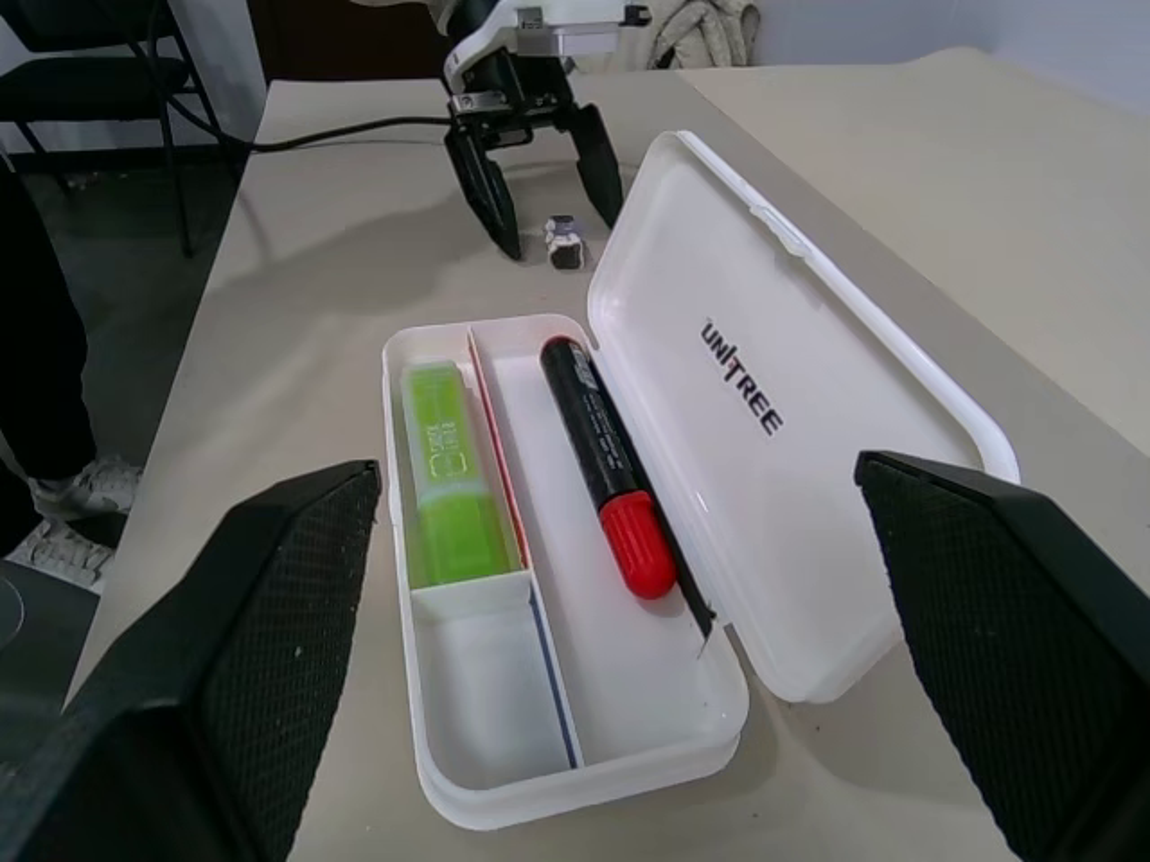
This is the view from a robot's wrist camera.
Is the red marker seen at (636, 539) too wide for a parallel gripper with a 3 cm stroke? no
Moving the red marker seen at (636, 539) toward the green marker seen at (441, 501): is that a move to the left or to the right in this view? left
